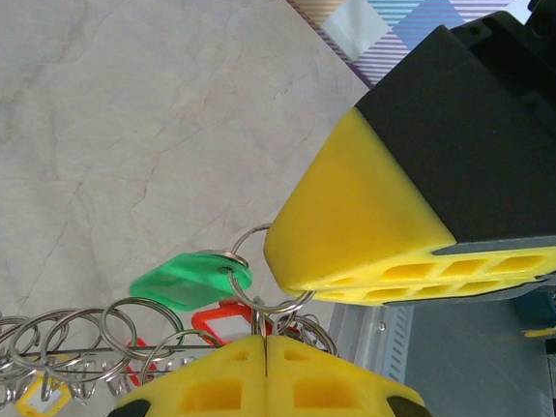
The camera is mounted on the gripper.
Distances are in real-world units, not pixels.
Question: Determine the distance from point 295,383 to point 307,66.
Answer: Approx. 22.5 inches

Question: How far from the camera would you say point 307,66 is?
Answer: Approx. 22.9 inches

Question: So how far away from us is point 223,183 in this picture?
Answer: Approx. 15.5 inches

